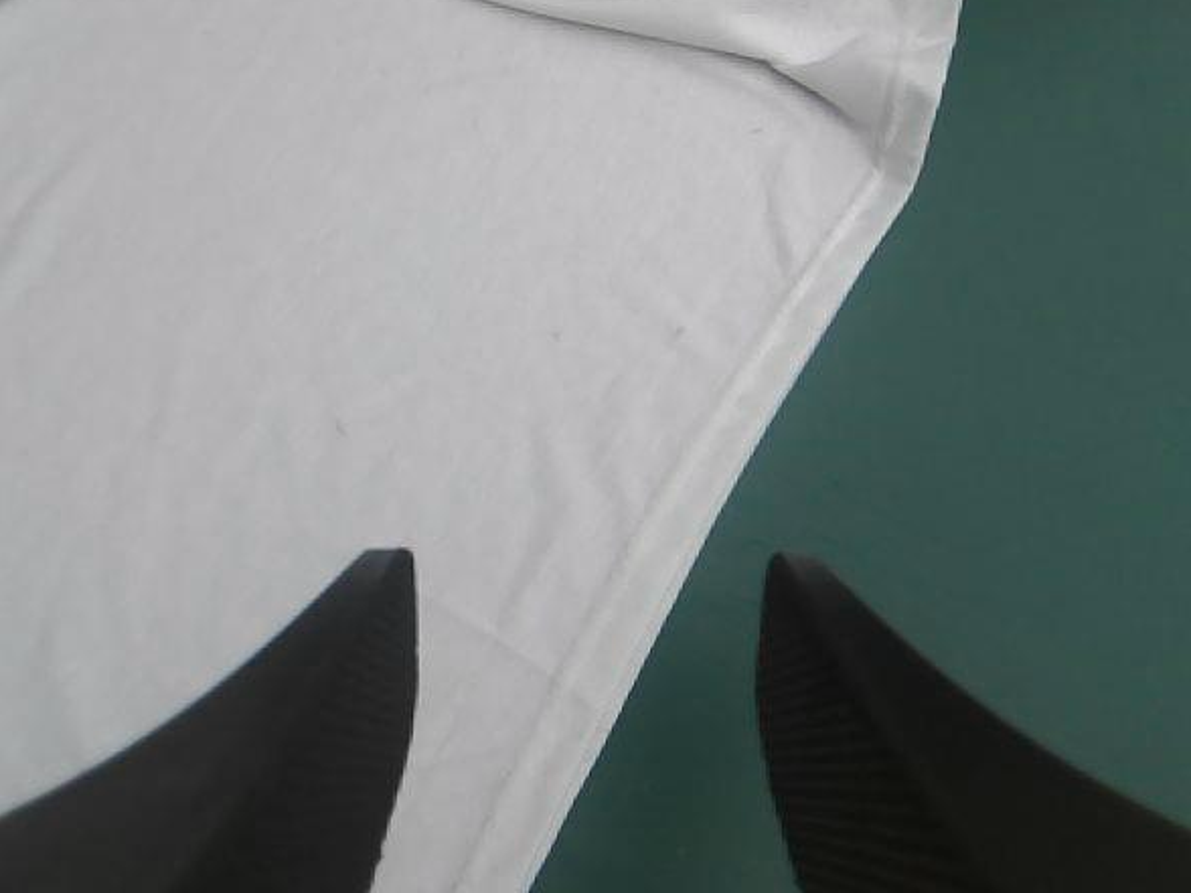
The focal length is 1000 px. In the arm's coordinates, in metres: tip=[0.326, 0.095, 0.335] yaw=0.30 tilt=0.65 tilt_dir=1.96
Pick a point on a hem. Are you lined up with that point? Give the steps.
Hem: pixel (742, 428)
Where the gripper would land if lowered vertically: (616, 641)
Offset right in the picture ≈ 0.048 m
Offset up in the picture ≈ 0.079 m
Picture right, in the arm's axes = (cos(yaw), sin(yaw)) = (cos(0.30), sin(0.30)) = (0.955, 0.296)
Picture up, in the arm's axes = (-sin(yaw), cos(yaw)) = (-0.296, 0.955)
Move = offset right * picture right + offset up * picture up = 0.048 * (0.955, 0.296) + 0.079 * (-0.296, 0.955) = (0.022, 0.090) m
New position = tip + move = (0.326, 0.095) + (0.022, 0.090) = (0.348, 0.185) m
Length of the move = sqrt(0.022^2 + 0.090^2) = 0.093 m
Lined up (within 0.02 m)? 0.093 >= 0.02, so no
